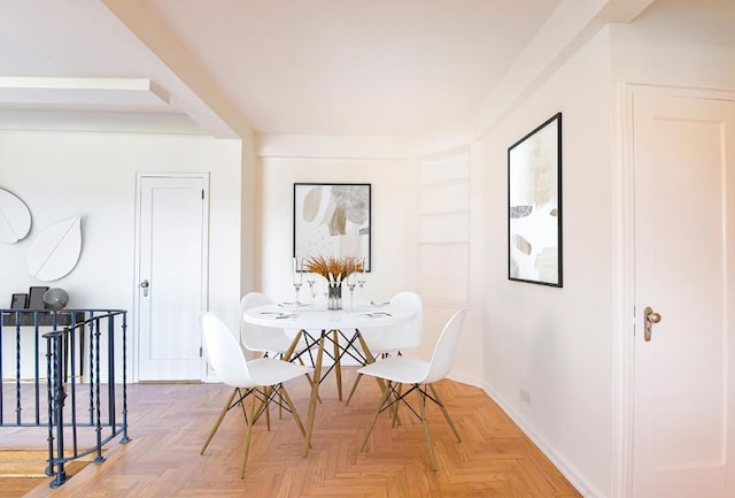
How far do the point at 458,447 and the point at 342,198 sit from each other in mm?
2721

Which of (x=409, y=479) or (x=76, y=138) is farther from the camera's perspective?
(x=76, y=138)

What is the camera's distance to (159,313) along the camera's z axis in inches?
149

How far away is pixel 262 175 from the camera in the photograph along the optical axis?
4.29m

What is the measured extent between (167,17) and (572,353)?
2921 millimetres

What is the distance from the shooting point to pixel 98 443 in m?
2.35

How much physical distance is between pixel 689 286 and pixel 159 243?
13.5ft

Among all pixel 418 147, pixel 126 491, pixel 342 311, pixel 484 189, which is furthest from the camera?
pixel 418 147

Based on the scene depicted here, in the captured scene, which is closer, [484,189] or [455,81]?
[455,81]

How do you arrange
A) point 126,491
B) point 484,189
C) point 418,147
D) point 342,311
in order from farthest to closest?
point 418,147 > point 484,189 > point 342,311 > point 126,491

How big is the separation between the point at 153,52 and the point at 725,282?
323 cm

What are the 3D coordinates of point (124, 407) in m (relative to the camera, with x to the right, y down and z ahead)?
(-1.66, 1.08, 2.62)

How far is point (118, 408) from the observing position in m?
3.13

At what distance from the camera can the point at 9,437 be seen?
9.00 ft

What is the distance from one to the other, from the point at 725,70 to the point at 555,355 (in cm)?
170

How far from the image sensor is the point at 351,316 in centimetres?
245

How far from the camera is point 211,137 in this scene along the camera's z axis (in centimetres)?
383

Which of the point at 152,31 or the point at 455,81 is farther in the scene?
the point at 455,81

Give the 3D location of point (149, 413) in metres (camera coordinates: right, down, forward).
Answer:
(-1.72, 1.30, 3.02)

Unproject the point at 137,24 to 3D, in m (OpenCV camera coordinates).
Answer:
(-1.19, -1.16, 1.98)

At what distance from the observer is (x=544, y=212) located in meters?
2.42

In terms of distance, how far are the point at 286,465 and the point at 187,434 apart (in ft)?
2.86

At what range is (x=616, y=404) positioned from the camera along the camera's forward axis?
1773mm
